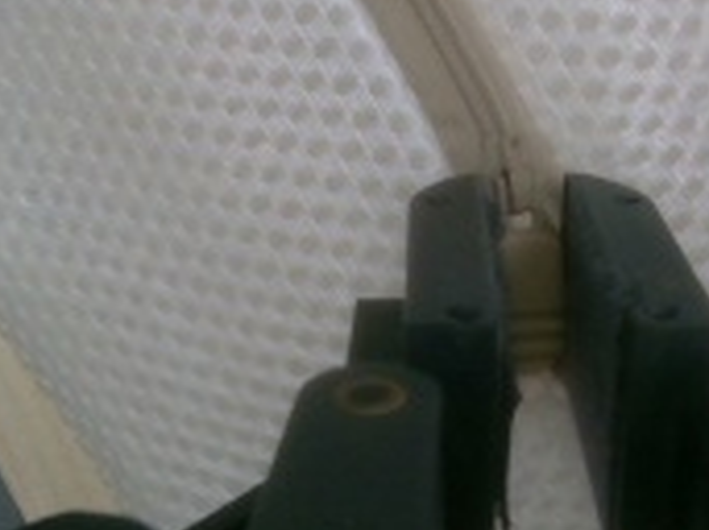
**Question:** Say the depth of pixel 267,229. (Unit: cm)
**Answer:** 10 cm

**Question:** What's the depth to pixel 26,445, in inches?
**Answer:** 6 in

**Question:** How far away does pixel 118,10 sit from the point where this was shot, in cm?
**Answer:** 10 cm

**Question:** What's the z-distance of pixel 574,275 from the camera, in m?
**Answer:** 0.09 m

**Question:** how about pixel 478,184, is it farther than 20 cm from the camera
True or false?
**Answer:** false

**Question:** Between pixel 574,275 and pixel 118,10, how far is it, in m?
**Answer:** 0.06 m

